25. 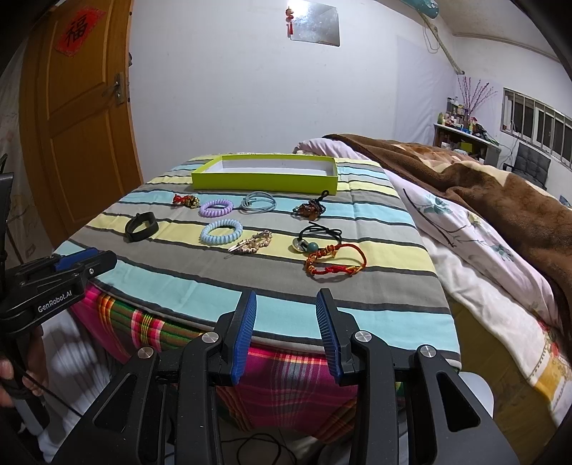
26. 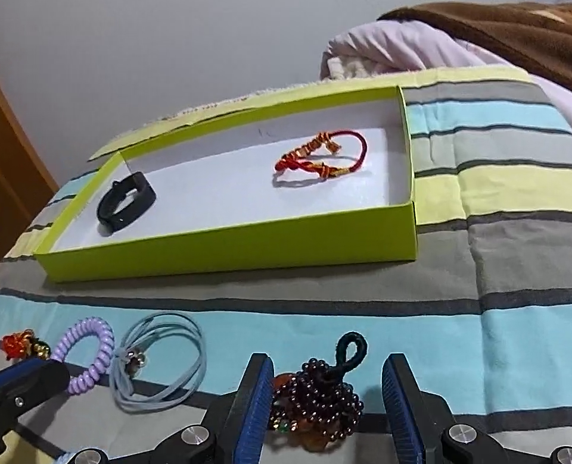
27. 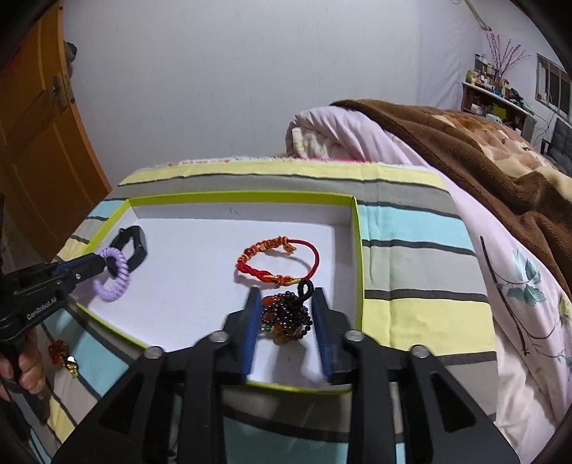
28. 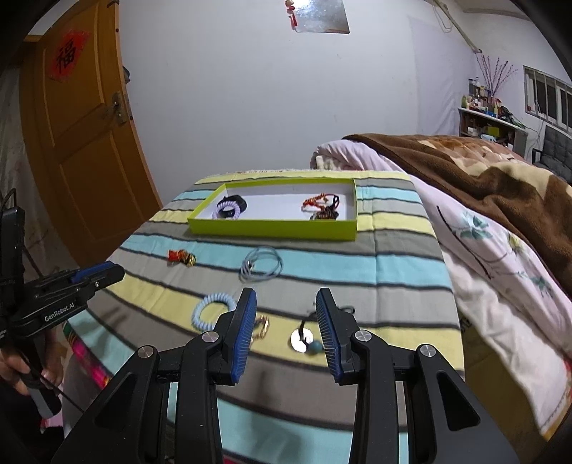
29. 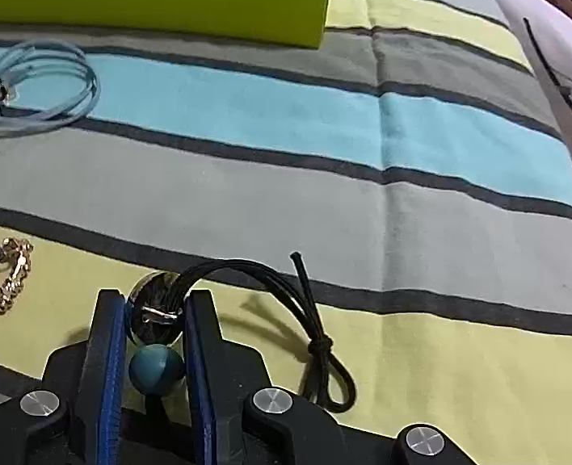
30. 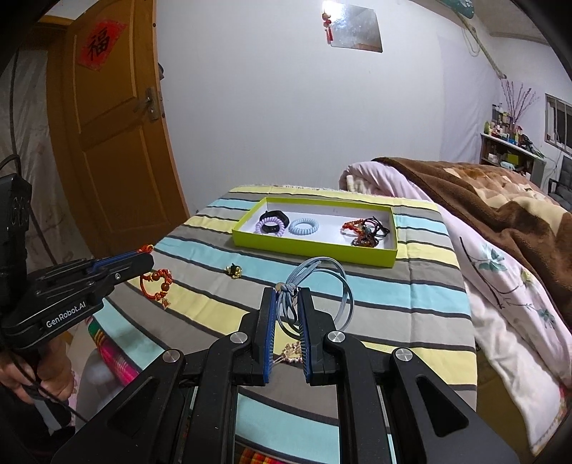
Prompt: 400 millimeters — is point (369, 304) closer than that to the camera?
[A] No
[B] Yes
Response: B

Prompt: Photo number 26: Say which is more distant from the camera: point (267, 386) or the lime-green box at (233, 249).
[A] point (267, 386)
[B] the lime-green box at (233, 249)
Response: B

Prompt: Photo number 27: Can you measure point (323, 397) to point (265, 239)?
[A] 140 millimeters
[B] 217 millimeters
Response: A

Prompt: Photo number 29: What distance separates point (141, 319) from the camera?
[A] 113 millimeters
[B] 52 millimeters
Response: A

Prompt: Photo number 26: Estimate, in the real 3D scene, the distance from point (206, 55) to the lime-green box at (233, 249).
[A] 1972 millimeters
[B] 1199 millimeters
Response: B

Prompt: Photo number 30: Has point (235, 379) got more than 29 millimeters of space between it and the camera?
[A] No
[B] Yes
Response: B

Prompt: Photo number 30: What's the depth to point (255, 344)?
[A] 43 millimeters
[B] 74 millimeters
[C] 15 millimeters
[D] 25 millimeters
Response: B

